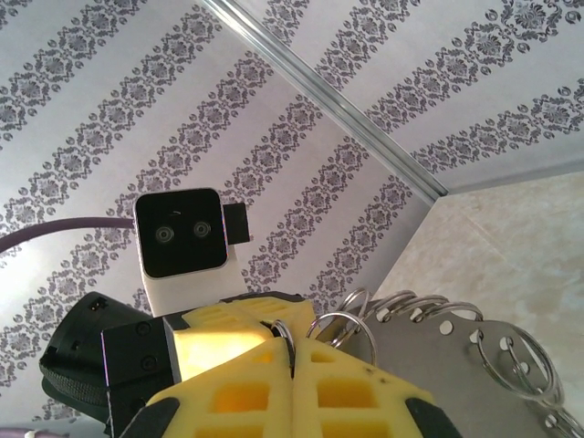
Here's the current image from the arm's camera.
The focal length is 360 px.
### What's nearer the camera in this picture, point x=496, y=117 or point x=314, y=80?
point x=496, y=117

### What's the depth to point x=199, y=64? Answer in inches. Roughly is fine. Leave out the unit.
28

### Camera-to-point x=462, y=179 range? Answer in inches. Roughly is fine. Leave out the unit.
28

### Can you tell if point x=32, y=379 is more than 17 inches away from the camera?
yes

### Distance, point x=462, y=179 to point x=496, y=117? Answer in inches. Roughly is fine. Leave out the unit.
8

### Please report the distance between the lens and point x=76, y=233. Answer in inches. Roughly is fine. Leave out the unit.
26

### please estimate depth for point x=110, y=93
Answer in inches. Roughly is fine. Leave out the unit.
26

